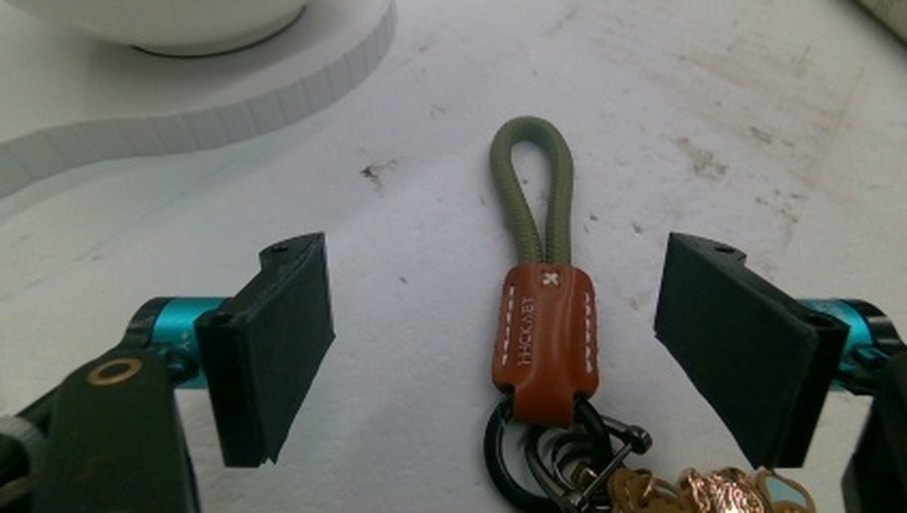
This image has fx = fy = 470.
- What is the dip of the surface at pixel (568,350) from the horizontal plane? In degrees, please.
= 6
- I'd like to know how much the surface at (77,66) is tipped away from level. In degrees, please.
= 1
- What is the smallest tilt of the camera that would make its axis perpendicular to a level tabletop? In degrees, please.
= 35
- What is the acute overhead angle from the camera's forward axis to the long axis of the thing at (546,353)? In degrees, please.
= 1
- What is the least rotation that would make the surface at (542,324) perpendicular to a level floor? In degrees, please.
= 74
